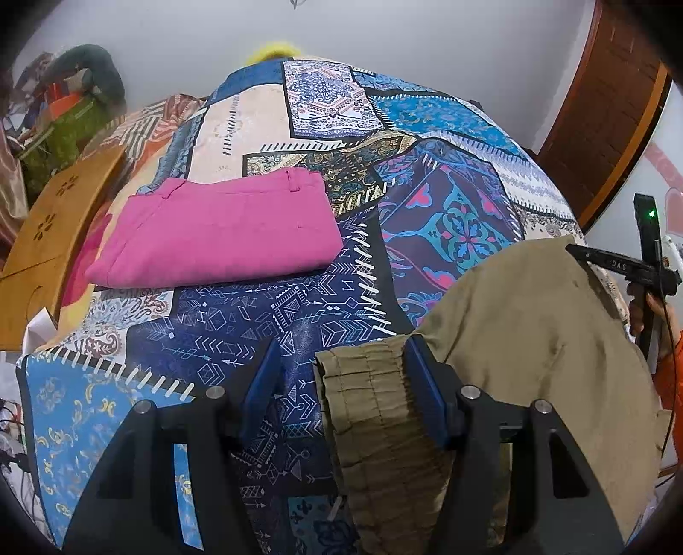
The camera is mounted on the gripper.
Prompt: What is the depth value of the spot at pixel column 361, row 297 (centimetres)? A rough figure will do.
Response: 17

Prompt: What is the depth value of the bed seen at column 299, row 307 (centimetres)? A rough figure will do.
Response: 17

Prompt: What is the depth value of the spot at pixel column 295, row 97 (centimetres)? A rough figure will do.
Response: 41

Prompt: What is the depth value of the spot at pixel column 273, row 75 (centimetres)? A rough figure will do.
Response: 43

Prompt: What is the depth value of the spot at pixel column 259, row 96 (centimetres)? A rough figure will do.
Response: 40

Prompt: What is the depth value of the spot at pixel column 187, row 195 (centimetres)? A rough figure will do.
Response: 25

